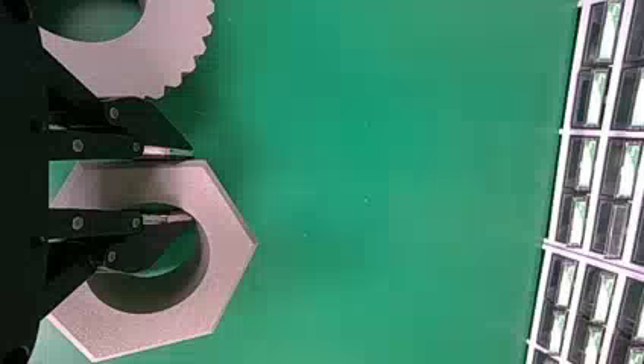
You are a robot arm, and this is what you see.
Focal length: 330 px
[request] Given 6.9 in, is point (383, 349) nearer the camera than that? Write 1 for yes and 0 for no.
[reply] 0
[request] Given 20 in, is point (451, 219) nearer the camera than that? Write 1 for yes and 0 for no.
[reply] 1
[request] Given 20 in, is point (307, 112) nearer the camera than that? Write 1 for yes and 0 for no.
[reply] 1
[request] Given 40 in, is point (612, 187) nearer the camera than that? Write 1 for yes and 0 for no.
[reply] 1
[request] Given 6.1 in, is point (416, 28) nearer the camera than that? Write 1 for yes and 0 for no.
[reply] 0
[request] Given 7.8 in, is point (439, 240) nearer the camera than that? Write 1 for yes and 0 for no.
[reply] 0
[request] Report the depth value at point (617, 291). Measure in inches.
[reply] 16.1 in
